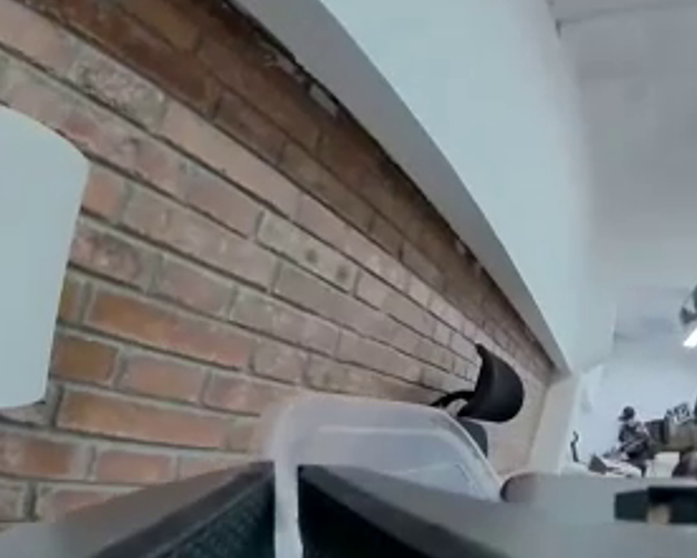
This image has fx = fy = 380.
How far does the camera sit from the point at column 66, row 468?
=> That's 12.9in.
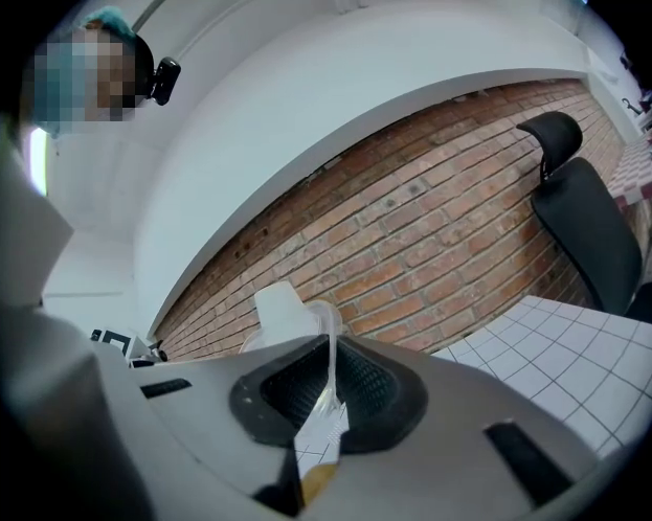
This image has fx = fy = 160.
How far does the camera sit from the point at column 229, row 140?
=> That's 22.7in.
